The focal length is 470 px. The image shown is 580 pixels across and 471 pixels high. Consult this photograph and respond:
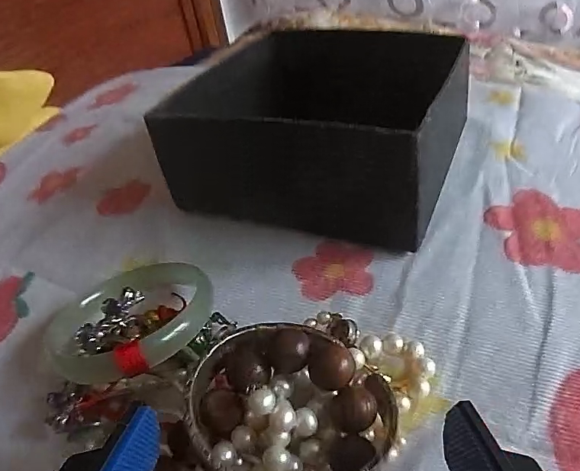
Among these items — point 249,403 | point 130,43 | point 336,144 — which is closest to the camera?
point 249,403

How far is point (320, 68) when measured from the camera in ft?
0.913

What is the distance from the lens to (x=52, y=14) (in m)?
0.846

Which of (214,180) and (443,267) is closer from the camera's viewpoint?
(443,267)

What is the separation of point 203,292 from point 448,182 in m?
0.133

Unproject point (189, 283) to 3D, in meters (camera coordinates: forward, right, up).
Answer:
(0.187, -0.041, -0.019)

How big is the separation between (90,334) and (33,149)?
0.278m

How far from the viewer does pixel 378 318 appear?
6.68 inches

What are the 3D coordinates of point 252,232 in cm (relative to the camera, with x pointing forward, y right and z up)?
(22.0, -1.8, 0.1)

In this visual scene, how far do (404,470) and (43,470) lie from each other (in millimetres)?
127

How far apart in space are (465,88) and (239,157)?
0.128 meters

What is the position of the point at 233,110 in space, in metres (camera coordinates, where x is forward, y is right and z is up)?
(0.266, -0.033, 0.073)

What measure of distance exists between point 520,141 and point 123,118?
30.0 cm

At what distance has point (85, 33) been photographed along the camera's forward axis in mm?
944

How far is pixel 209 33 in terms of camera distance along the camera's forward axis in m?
1.364

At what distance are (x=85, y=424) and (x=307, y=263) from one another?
4.36 inches

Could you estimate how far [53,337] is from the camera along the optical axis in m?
0.179

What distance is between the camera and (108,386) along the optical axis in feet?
0.491

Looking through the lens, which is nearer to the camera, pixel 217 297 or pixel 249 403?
pixel 249 403

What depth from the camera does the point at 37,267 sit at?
23.2 cm

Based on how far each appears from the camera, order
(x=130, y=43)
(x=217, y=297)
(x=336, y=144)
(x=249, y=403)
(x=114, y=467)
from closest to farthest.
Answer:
(x=114, y=467) < (x=249, y=403) < (x=336, y=144) < (x=217, y=297) < (x=130, y=43)

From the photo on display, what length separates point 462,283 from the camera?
0.576ft
